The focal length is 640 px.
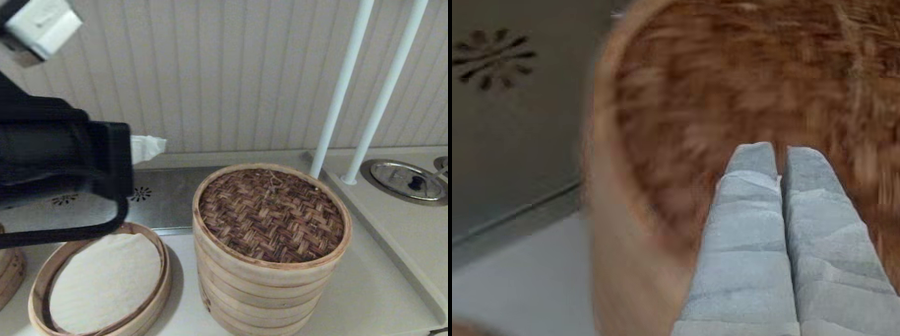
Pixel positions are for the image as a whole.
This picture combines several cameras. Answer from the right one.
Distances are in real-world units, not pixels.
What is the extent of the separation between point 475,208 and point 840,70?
0.349m

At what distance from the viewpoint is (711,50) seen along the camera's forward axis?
1.237ft

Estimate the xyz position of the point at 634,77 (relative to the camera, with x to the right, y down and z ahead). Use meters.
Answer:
(-0.022, -0.050, 0.358)

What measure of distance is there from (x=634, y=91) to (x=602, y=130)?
0.041m

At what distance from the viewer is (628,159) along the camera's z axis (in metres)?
0.324

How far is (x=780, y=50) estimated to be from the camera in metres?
0.385

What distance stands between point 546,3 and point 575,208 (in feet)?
0.861

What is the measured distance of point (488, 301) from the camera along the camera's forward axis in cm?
51.3

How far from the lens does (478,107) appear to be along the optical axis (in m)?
0.637

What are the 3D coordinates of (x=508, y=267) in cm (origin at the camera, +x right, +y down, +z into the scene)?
(-13.6, 8.2, 53.4)

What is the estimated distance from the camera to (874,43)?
39.4cm

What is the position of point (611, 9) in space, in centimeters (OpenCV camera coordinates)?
(-7.1, -17.7, 72.7)

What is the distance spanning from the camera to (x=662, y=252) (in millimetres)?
296

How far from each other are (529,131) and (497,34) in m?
0.129

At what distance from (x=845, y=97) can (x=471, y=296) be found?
329mm

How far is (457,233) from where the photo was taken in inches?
21.94

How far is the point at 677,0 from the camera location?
0.395m
